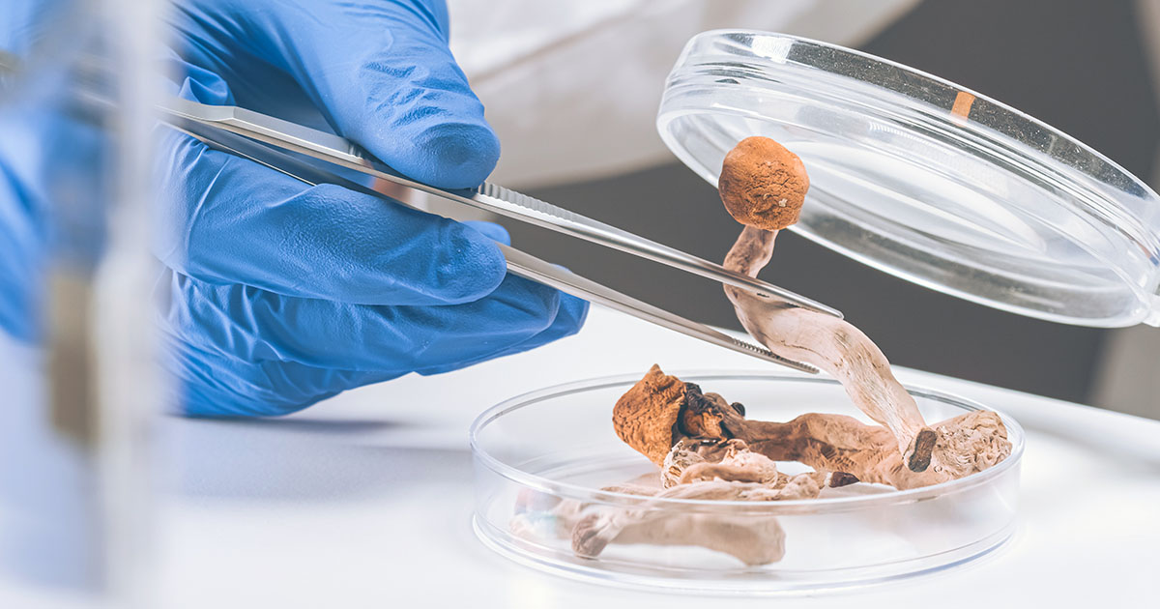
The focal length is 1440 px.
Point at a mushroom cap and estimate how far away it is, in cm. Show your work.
Pixel: (651, 414)
Edges: (642, 453), (659, 366)
Apparent size = sqrt((659 - 642)^2 + (453 - 366)^2) = 89 px
Physical size ≈ 1.6 cm
Depth = focal length * physical size / apparent size = 1440 * 1.6 / 89 = 25.9 cm
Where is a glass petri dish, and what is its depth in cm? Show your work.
Pixel: (814, 529)
Edges: (476, 474), (1014, 520)
Apparent size = sqrt((1014 - 476)^2 + (520 - 474)^2) = 540 px
Physical size ≈ 8.3 cm
Depth = focal length * physical size / apparent size = 1440 * 8.3 / 540 = 22.1 cm
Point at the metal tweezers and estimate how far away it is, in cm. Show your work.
Pixel: (488, 198)
Edges: (159, 105), (841, 314)
Apparent size = sqrt((841 - 159)^2 + (314 - 105)^2) = 713 px
Physical size ≈ 11.7 cm
Depth = focal length * physical size / apparent size = 1440 * 11.7 / 713 = 23.6 cm
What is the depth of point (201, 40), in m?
0.302
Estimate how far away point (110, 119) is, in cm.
12.1
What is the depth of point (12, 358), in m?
0.124
